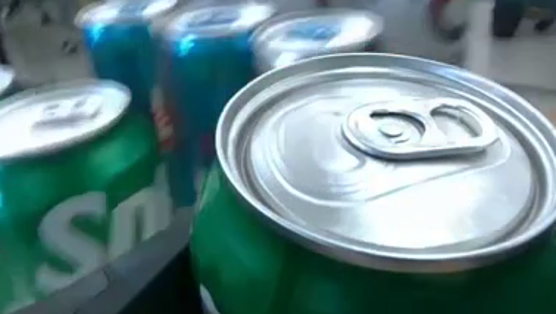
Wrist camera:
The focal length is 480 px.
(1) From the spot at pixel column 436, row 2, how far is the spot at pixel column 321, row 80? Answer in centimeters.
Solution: 17.8 centimeters
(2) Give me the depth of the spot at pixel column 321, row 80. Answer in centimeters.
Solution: 7.6 centimeters
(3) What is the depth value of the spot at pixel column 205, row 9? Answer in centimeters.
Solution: 24.7 centimeters
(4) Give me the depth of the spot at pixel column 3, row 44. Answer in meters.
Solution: 3.105 meters
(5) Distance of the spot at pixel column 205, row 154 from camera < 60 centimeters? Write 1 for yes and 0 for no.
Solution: 1
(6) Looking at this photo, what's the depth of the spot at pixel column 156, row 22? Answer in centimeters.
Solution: 24.2 centimeters
